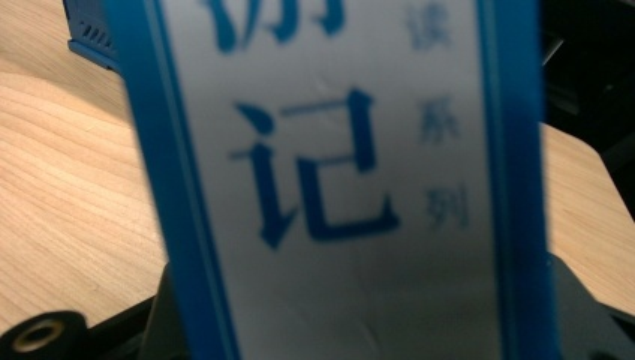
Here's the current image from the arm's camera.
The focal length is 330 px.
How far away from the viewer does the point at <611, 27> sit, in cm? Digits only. 106.7
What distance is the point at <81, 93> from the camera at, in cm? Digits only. 22.1
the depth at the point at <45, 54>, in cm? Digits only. 24.0
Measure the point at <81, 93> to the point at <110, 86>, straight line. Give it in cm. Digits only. 2.0
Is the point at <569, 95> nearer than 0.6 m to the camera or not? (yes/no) no
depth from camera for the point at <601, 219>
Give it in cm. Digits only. 30.3
